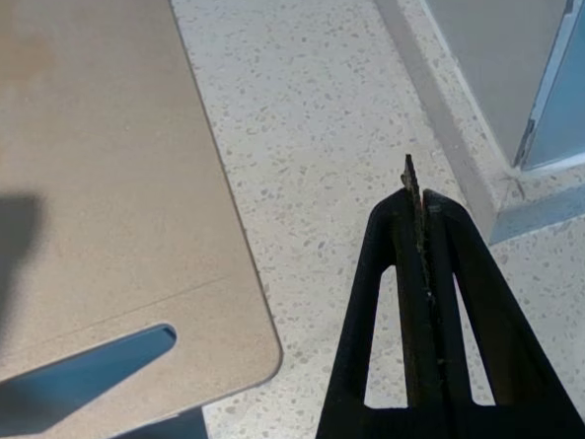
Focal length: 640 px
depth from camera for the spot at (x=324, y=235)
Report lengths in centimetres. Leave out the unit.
36.3

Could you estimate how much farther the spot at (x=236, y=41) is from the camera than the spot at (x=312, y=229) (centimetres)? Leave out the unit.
6.9

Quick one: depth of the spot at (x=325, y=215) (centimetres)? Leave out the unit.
36.8

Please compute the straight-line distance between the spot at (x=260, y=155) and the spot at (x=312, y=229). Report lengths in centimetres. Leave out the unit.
6.0

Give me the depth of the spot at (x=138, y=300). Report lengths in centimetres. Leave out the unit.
35.5

